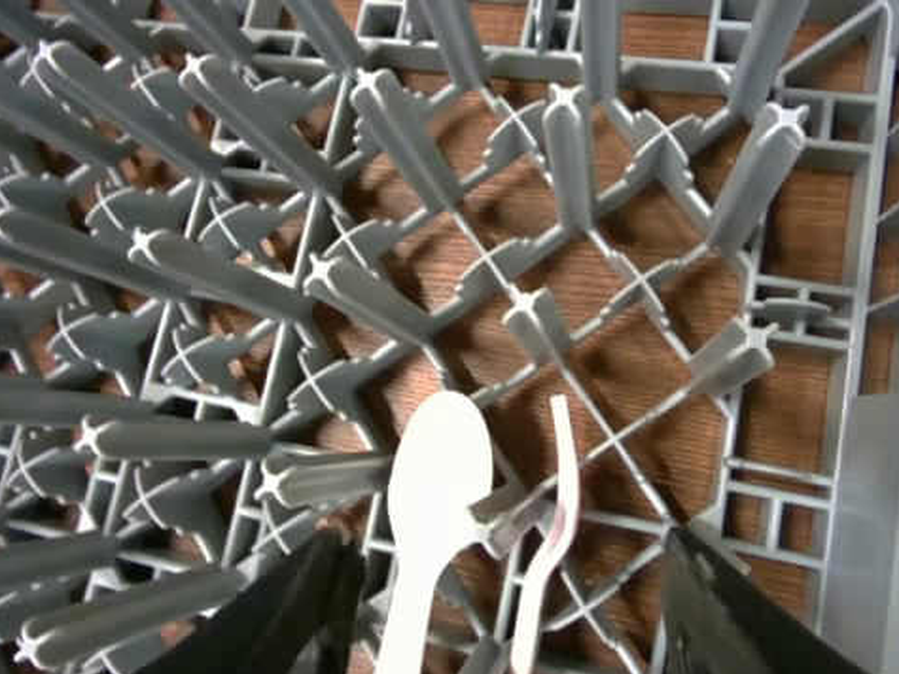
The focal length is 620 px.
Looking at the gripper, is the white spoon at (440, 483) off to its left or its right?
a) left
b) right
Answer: a
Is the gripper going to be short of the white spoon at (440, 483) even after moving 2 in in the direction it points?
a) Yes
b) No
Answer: a
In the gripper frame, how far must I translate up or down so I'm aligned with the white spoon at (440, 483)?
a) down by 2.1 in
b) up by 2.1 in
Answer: a
